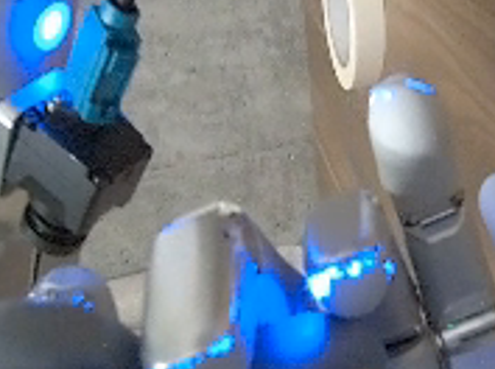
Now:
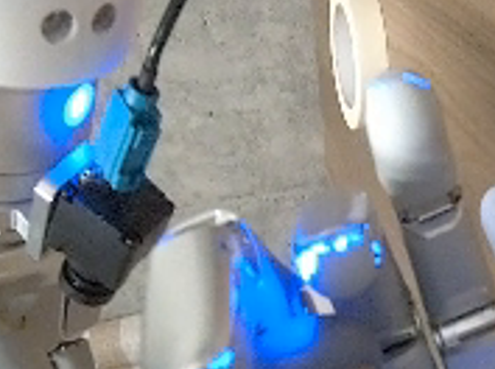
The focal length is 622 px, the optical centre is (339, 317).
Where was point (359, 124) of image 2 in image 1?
[353, 86]
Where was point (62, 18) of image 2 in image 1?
moved
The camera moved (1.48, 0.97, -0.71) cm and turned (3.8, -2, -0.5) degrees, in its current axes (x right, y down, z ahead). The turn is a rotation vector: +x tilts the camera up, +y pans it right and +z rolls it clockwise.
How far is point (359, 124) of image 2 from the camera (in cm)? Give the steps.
In image 1: (353, 86)
Lens distortion: small, but non-square pixels can throw off triangulation
Depth ≈ 54.2 cm
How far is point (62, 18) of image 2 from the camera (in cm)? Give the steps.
In image 1: it moved, so can't triangulate
Depth ≈ 15.0 cm
